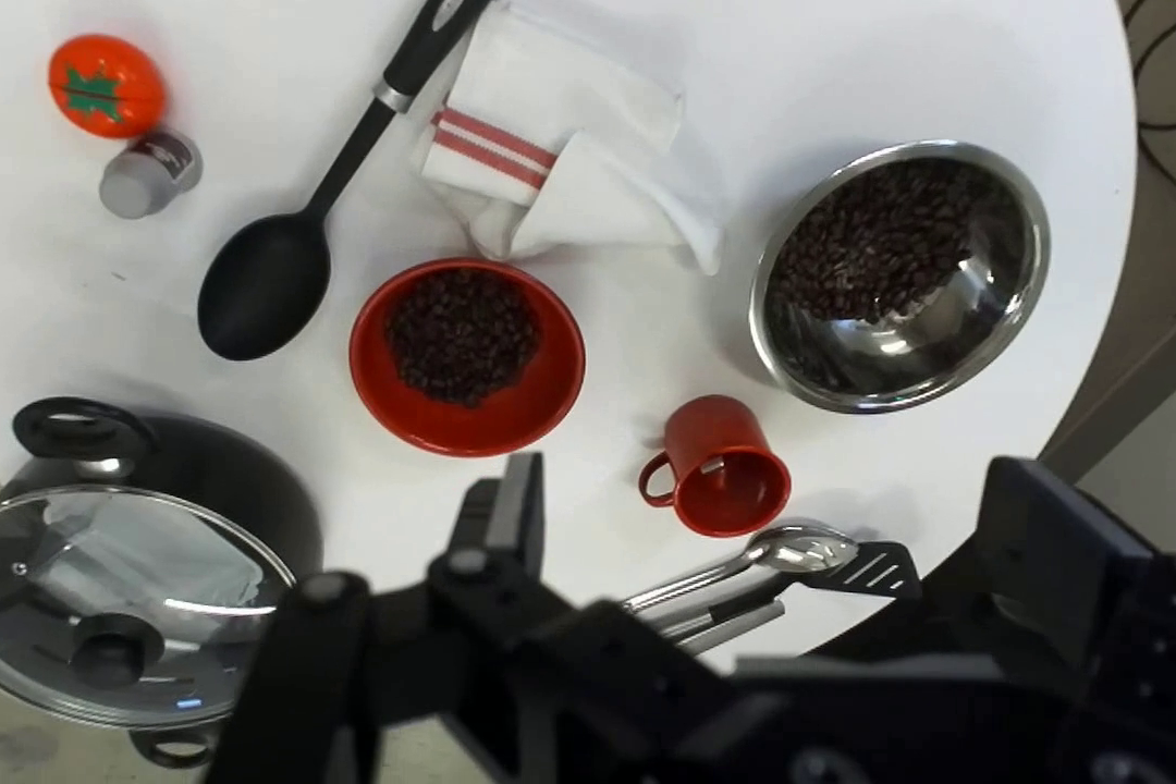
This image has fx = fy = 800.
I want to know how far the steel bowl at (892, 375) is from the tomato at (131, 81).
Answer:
around 0.550 m
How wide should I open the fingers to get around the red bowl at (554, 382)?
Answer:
around 0.163 m
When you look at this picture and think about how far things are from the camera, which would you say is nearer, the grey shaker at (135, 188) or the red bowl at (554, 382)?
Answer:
the grey shaker
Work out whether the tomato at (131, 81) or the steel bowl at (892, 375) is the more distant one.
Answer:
the steel bowl
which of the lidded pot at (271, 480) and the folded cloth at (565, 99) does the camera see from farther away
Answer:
the lidded pot
